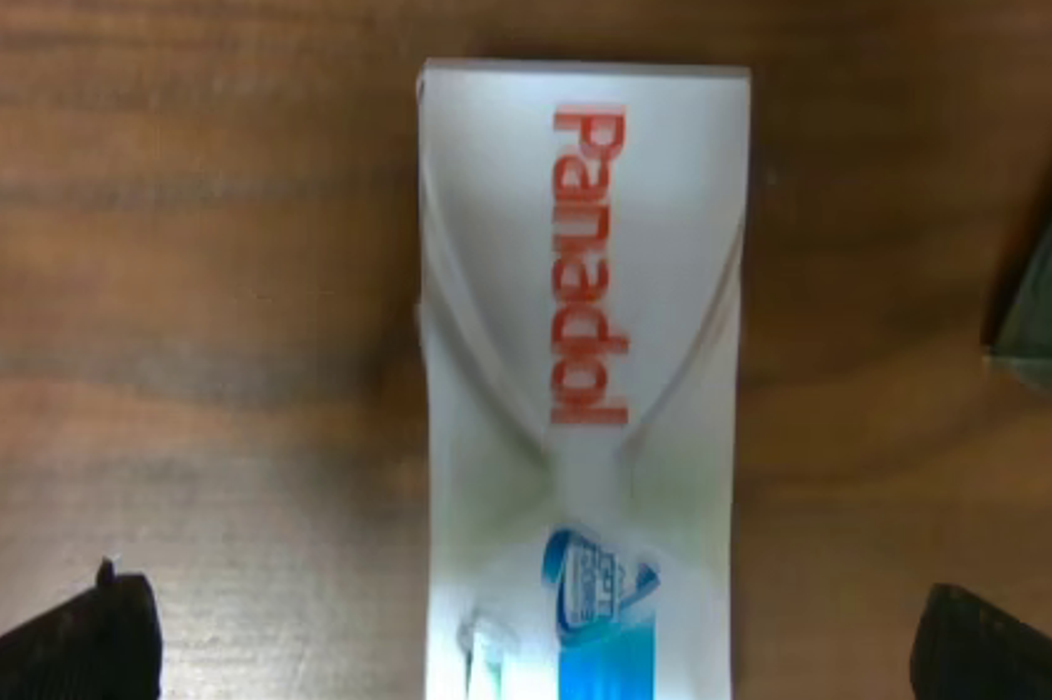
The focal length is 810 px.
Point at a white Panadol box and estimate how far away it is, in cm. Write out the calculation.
Location: (582, 155)
Edge pixels: (432, 432), (731, 432)
Apparent size = 731 - 432 = 299 px
Actual size ~ 4.6 cm
Distance from the camera = focal length * actual size / apparent size = 810 * 4.6 / 299 = 12.5 cm
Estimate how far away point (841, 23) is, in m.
0.155
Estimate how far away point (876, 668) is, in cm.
15.7
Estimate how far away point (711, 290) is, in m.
0.124
